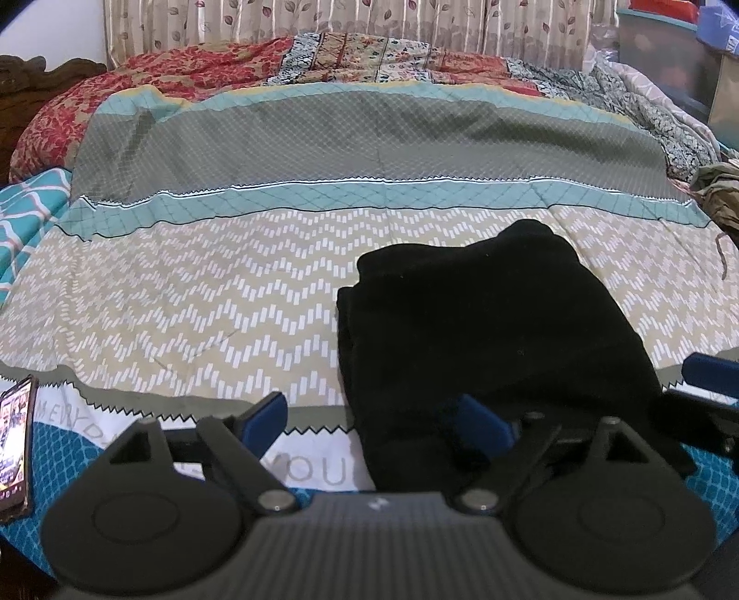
Question: Please report the distance between the lens and the black pants at (480, 333). Reply in plain English.
Answer: Relative to the camera, the black pants at (480, 333) sits at a depth of 7.9 inches.

Question: Please report the distance between the lens and the bedspread at (194, 300). Reply in plain English.
Answer: Relative to the camera, the bedspread at (194, 300) sits at a depth of 11.6 inches.

Question: Please report the distance between the lens and point (443, 75). Reply in plain English.
Answer: Relative to the camera, point (443, 75) sits at a depth of 26.9 inches.

Question: Please report the distance between the lens and point (417, 252). Reply in plain English.
Answer: Relative to the camera, point (417, 252) sits at a depth of 9.2 inches.

